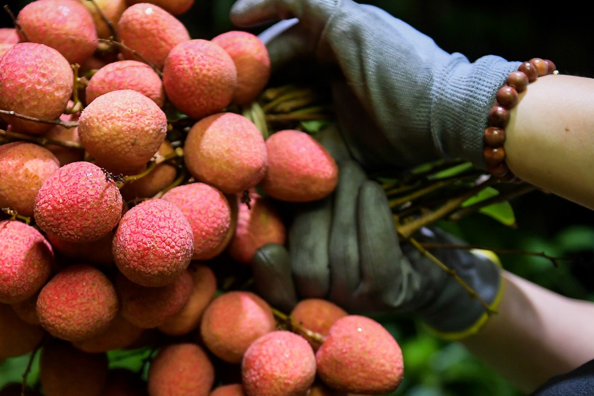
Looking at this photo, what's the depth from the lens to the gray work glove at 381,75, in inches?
13.7 inches.
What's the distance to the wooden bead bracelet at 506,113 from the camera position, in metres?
0.316 metres.
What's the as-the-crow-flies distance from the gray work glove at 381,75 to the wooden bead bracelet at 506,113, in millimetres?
58 millimetres.
